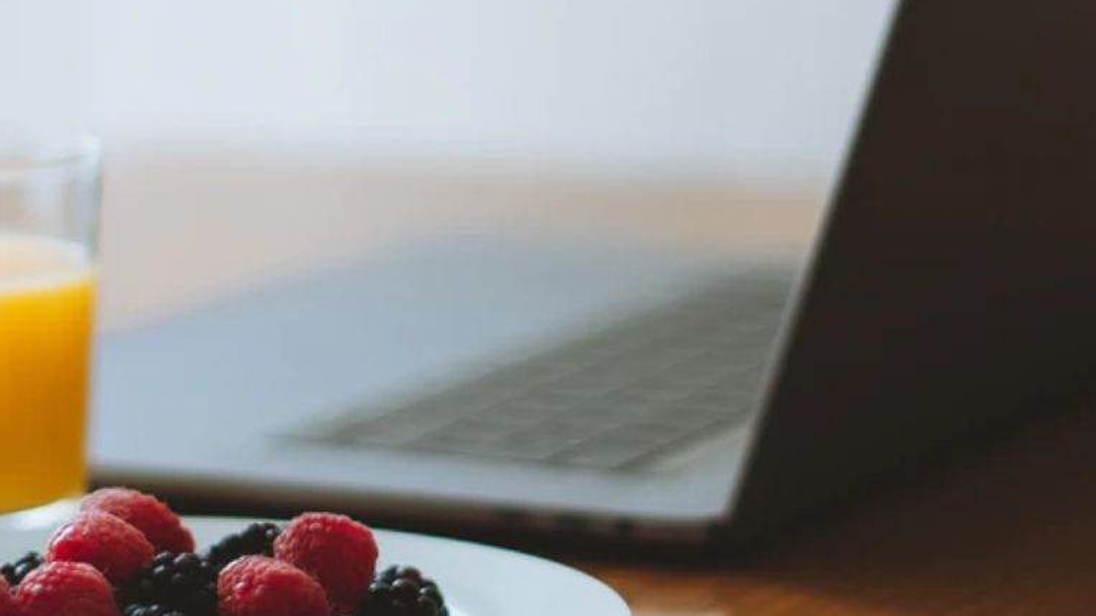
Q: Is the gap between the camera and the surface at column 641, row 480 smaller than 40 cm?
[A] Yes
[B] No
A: [B]
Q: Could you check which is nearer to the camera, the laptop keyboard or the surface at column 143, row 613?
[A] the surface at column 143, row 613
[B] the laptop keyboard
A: [A]
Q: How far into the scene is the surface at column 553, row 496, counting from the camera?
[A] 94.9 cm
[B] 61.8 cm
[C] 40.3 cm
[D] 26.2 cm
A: [A]
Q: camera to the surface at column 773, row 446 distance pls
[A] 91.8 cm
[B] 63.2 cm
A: [A]
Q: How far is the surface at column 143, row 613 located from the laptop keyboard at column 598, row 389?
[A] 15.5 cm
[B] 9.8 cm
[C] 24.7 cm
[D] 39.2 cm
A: [D]
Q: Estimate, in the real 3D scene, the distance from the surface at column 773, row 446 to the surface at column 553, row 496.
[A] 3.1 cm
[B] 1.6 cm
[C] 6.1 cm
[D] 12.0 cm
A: [C]
